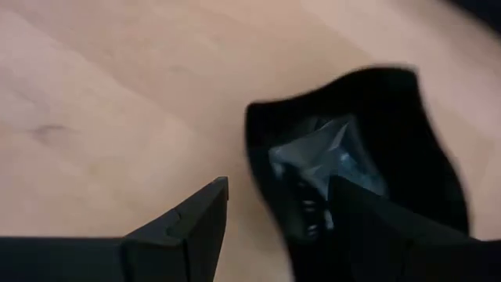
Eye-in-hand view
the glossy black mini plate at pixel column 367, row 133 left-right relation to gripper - right
